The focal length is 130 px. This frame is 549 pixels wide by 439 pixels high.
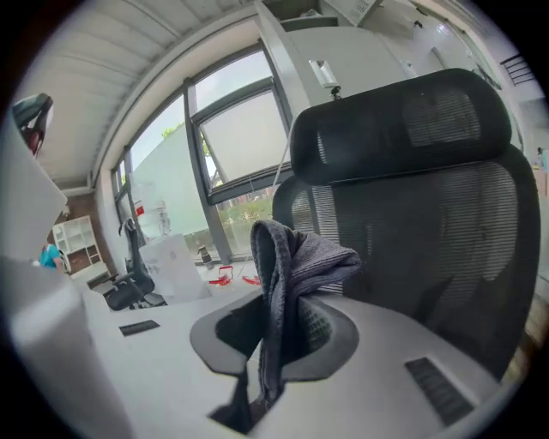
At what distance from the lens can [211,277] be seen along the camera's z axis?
1.139 metres

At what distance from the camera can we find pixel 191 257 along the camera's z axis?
3.241 feet

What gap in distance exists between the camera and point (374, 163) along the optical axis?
16.8 centimetres

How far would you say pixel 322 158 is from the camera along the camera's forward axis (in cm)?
19.6

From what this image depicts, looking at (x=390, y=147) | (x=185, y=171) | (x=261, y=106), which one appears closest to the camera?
(x=390, y=147)

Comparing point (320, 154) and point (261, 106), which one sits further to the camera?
point (261, 106)

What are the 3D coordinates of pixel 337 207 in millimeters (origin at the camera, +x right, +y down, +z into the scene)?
(111, -24, 233)

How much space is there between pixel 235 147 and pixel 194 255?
135.8 cm

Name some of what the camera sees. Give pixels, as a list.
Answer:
- curved black headrest [402, 120]
- mesh [428, 231]

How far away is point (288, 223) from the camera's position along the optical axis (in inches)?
11.93

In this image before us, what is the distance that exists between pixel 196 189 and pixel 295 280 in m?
1.477

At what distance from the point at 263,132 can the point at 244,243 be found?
1.099 m

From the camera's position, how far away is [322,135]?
0.184m

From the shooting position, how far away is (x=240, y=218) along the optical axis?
124.7 centimetres

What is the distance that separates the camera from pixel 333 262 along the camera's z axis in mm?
86

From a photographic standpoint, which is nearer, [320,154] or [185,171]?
[320,154]

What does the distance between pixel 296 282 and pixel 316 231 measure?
20.2 cm

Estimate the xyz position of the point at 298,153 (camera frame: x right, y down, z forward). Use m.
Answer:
(0.035, -0.114, 0.203)
